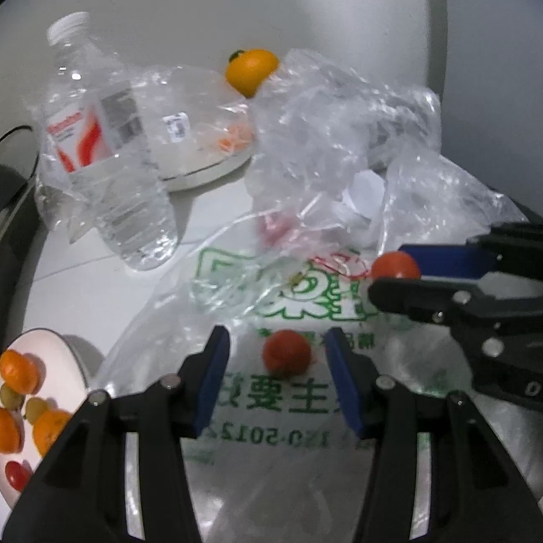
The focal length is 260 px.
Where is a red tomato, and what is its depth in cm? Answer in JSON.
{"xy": [286, 351], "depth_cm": 13.1}
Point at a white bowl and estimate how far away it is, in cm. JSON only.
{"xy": [202, 167], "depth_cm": 24.5}
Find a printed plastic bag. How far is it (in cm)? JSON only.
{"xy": [277, 401], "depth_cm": 13.3}
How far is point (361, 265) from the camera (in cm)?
16.6
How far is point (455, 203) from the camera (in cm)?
14.7
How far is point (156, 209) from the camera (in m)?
0.186
